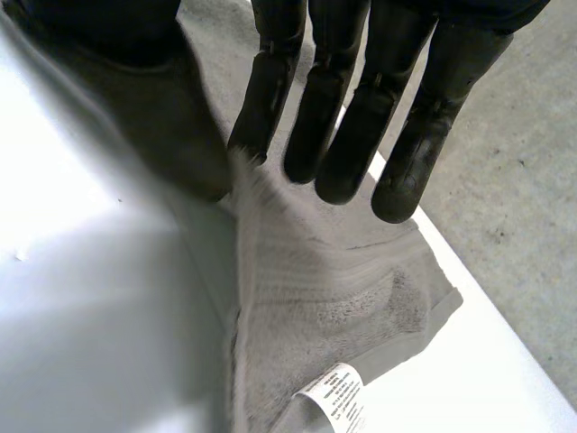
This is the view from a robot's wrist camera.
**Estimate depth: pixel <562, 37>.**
roughly 53.0cm

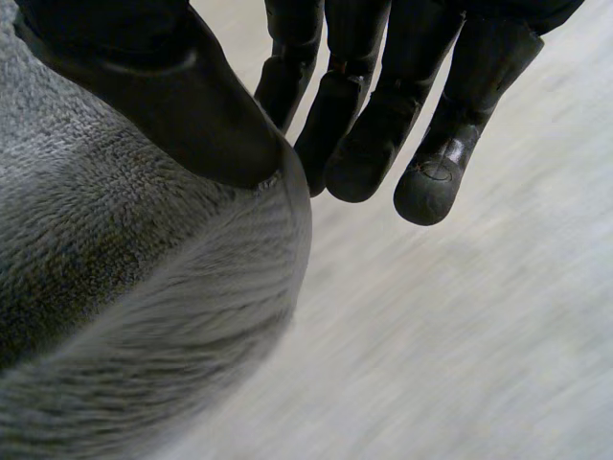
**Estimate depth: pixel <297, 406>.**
roughly 49.1cm

